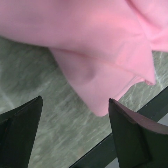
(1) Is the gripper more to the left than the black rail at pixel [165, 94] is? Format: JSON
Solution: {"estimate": true}
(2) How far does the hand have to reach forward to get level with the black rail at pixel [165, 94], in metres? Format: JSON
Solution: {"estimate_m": 0.114}
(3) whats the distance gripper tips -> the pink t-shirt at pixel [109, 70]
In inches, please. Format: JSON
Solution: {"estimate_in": 2.5}
